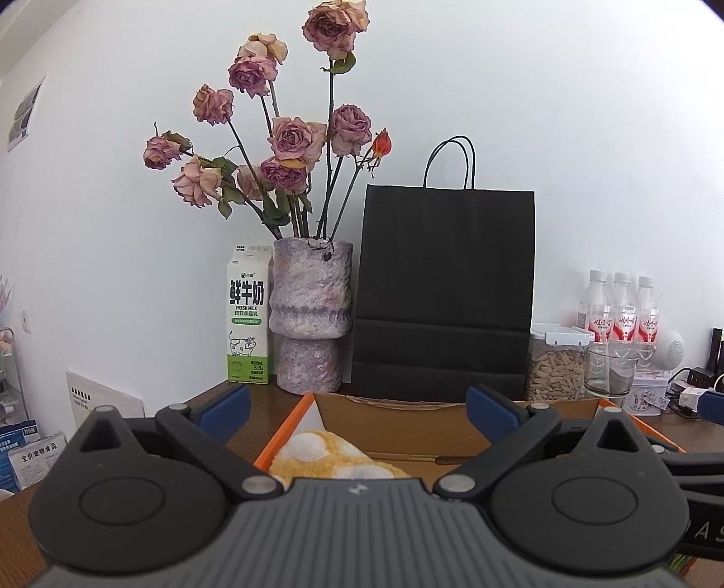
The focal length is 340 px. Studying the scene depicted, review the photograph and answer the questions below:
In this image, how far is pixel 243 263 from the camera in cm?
52.9

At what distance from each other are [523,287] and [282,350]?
1.226 feet

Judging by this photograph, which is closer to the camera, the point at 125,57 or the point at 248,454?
the point at 248,454

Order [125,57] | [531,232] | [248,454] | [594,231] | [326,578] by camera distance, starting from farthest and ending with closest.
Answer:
[125,57] > [594,231] > [531,232] > [248,454] > [326,578]

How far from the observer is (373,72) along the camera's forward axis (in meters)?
0.55

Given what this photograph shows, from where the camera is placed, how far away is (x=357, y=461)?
0.18 metres

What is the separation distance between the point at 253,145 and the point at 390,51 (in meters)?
0.34

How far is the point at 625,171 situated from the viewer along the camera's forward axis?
0.47 m

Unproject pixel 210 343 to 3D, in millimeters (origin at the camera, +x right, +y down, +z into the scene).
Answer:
(-311, 85, 656)

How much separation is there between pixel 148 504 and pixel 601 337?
0.60 m

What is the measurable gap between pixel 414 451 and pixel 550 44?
80.3 centimetres

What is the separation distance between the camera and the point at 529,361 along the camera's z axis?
0.45 metres

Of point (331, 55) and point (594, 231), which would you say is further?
point (594, 231)

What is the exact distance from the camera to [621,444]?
0.07 m

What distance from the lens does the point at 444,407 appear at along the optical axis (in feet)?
1.03

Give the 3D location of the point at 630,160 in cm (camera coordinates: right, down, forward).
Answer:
(54.4, -28.6, 46.8)

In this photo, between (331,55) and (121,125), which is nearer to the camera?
(331,55)

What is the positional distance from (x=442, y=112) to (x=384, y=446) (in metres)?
0.55

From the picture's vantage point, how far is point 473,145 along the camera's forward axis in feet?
1.75

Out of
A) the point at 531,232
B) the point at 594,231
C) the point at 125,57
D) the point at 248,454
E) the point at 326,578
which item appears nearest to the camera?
the point at 326,578

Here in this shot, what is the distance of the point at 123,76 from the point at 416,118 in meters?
0.91

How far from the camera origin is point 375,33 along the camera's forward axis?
53.9cm

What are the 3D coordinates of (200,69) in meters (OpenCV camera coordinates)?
(-0.388, -0.571, 0.613)
